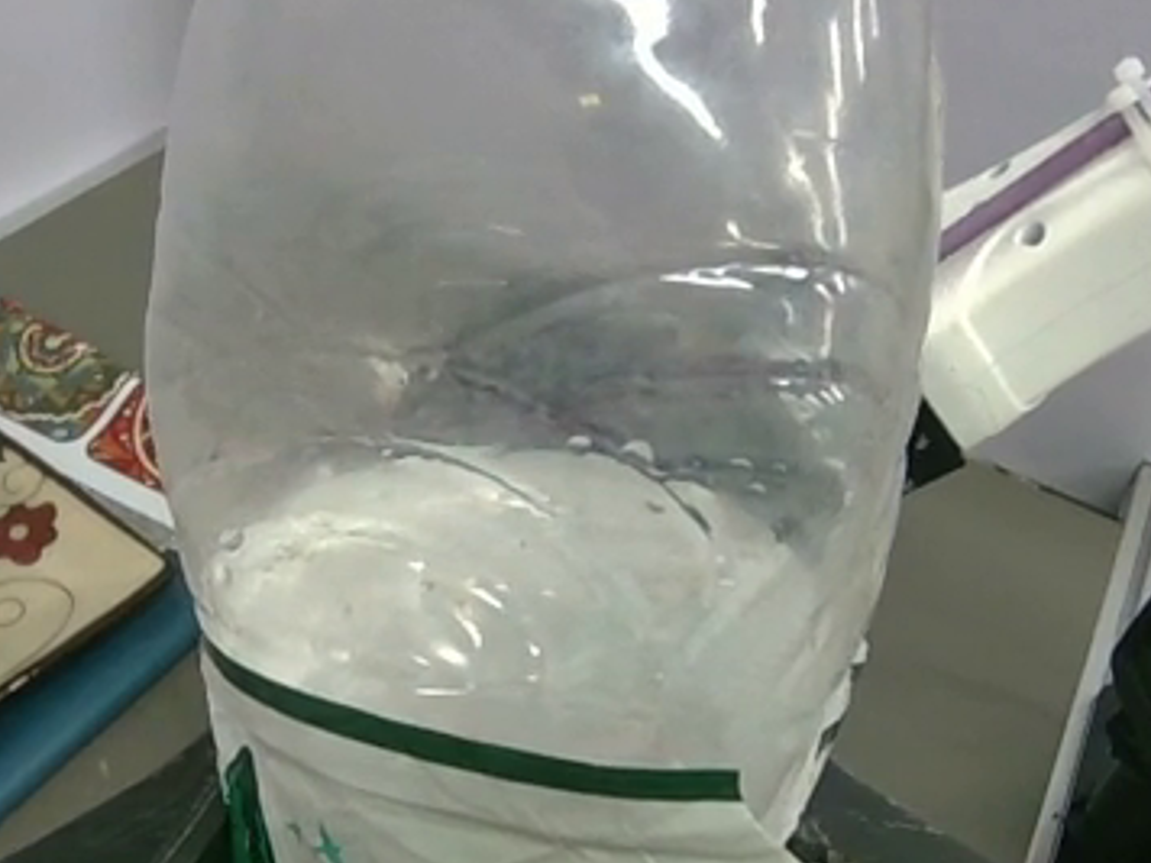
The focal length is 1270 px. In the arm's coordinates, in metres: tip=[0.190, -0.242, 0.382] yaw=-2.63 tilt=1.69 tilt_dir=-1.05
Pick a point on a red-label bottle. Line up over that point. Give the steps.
Red-label bottle: at (518, 570)
Going straight down, the gripper lands: below the image
Offset right in the image ≈ -0.005 m
Offset up in the image ≈ -0.040 m, after correcting for the viewing angle (in raw pixels, the point is above the landing spot)
Image right, in the arm's axes = (cos(yaw), sin(yaw)) = (cos(-2.63), sin(-2.63)) = (-0.872, -0.490)
Image up, in the arm's axes = (-sin(yaw), cos(yaw)) = (0.490, -0.872)
Move = offset right × image right + offset up × image up = -0.005 × (-0.872, -0.490) + (-0.040) × (0.490, -0.872) = (-0.015, 0.037) m
New position = tip + move = (0.190, -0.242) + (-0.015, 0.037) = (0.175, -0.205) m
Length of the move = √((-0.015)² + 0.037²) = 0.040 m
Lined up before moving (within 0.02 m)? 0.040 ≥ 0.02, so no
